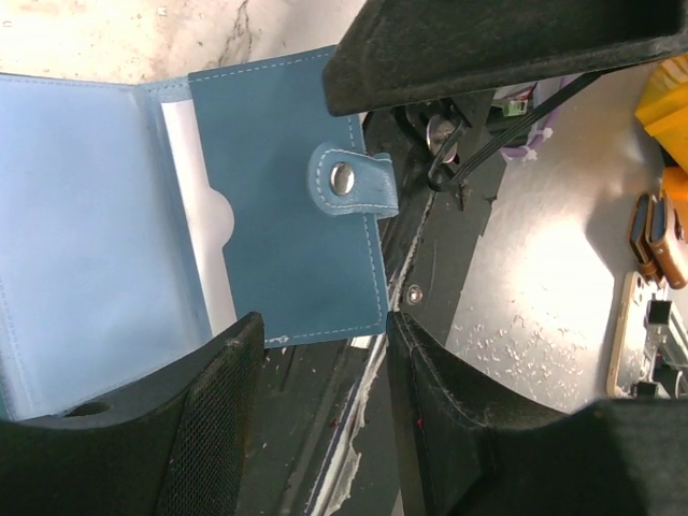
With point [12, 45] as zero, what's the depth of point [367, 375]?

~10.4 cm.

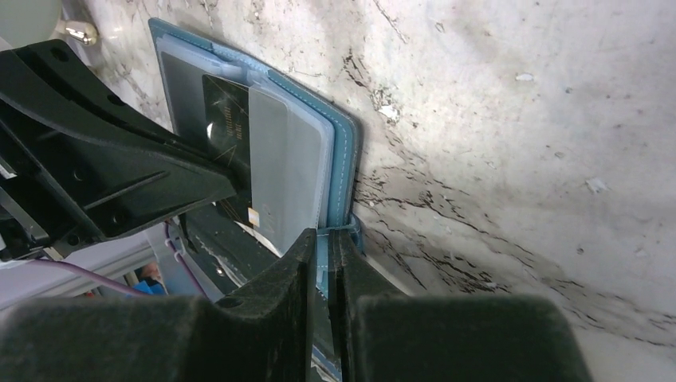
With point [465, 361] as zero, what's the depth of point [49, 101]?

~13.0 cm.

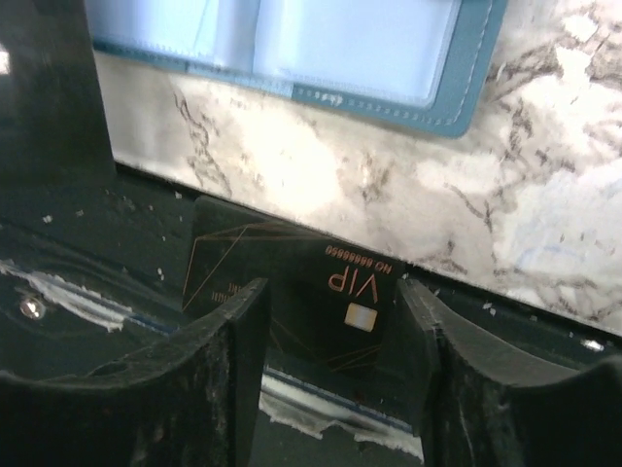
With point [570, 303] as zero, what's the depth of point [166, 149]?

~3.9 cm.

